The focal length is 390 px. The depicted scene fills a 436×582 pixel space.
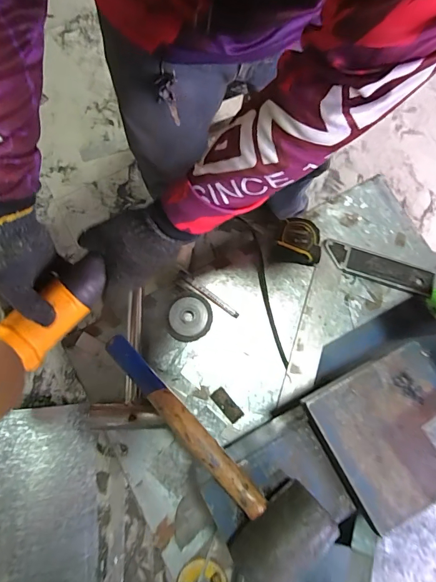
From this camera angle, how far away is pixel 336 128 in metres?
0.295

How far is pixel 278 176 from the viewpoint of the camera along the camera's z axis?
348 mm

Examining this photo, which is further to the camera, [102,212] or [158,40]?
[102,212]

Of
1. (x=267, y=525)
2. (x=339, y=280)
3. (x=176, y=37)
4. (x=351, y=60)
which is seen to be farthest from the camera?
(x=339, y=280)

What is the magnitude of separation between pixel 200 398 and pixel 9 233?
35.7 cm

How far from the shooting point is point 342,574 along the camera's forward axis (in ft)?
1.749

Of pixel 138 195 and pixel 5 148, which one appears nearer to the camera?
pixel 5 148

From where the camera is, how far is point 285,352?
2.029 feet

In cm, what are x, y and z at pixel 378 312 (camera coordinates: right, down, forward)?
(25.7, 3.5, 64.5)

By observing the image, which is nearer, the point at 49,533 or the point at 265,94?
the point at 265,94

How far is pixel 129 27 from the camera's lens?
1.536ft

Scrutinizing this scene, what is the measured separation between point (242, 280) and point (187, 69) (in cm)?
31.8

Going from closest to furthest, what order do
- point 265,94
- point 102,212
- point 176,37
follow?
point 265,94, point 176,37, point 102,212

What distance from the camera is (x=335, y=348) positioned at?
2.044 feet

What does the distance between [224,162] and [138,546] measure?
1047 millimetres

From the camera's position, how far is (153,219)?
1.410ft

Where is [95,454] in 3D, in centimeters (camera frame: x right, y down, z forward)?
(-33.7, 44.7, 106.1)

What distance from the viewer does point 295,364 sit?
0.612 metres

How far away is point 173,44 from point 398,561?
69.1 cm

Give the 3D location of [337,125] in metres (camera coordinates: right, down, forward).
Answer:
(0.088, -0.122, 0.291)

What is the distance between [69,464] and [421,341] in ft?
3.114

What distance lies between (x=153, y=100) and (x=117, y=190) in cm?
71.1

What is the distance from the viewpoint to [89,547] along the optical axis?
1008 mm
